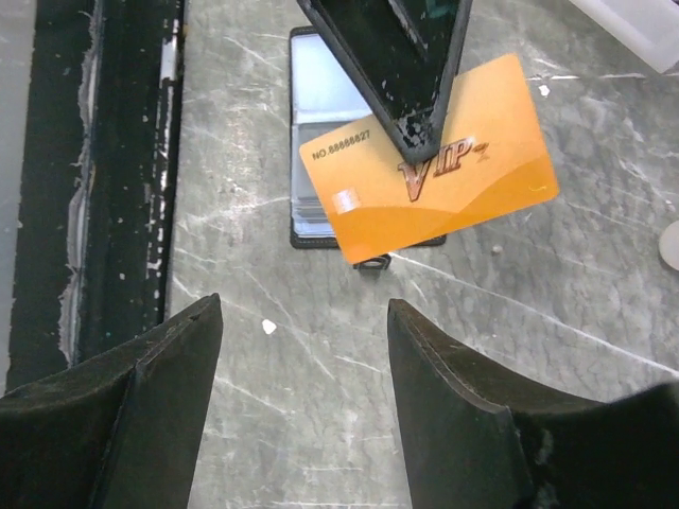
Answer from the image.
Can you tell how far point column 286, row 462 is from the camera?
It's roughly 12.1 inches from the lens.
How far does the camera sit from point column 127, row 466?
About 3.0 inches from the camera.
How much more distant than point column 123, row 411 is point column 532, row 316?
Around 8.9 inches deeper.
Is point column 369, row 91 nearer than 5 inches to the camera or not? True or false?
false
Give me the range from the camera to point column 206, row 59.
Maybe 13.2 inches.
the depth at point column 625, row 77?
Roughly 12.1 inches from the viewpoint.
